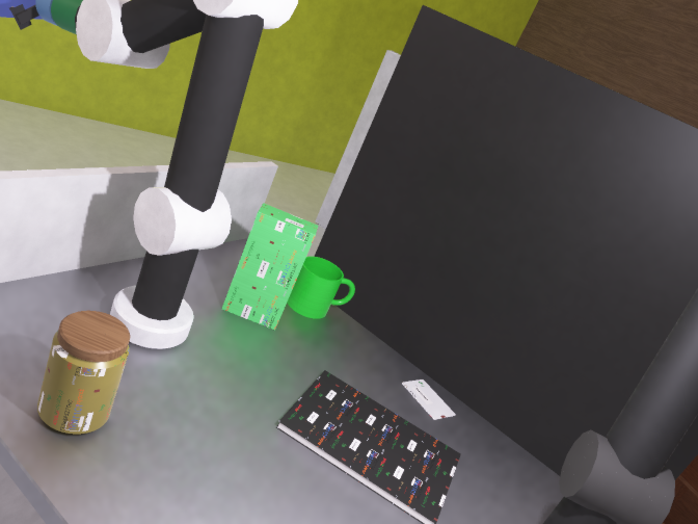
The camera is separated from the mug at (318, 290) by 1.087 metres.
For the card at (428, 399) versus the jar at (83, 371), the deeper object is the card.
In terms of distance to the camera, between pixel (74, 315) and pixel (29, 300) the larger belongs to pixel (29, 300).
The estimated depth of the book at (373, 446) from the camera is 0.863 metres.
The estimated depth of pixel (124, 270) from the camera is 1.005 metres.
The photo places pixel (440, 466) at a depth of 0.886 metres.
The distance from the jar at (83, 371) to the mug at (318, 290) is 0.500 metres.
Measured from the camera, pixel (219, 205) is 0.837 metres away.
